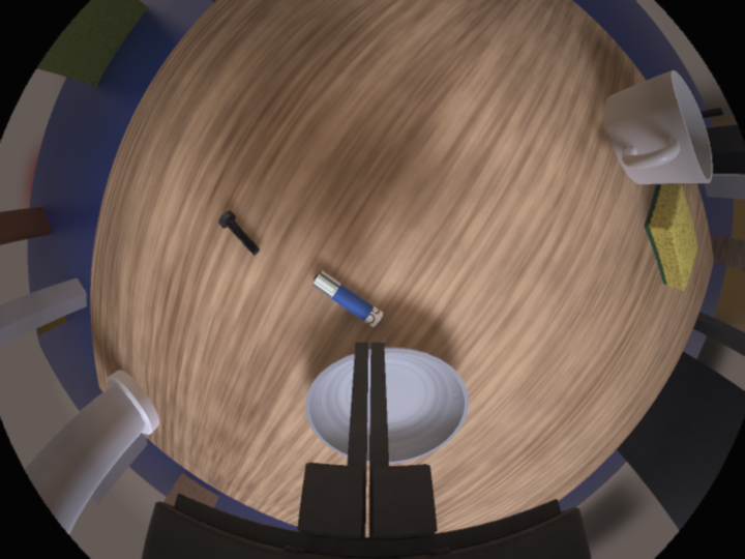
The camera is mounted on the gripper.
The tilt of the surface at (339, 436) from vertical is 35 deg.
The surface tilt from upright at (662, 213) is 0 deg.
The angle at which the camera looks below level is 77 deg.
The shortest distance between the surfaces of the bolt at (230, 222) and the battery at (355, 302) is 4 centimetres.
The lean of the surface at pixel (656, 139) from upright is 0 deg.
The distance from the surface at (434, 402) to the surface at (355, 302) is 9 centimetres.
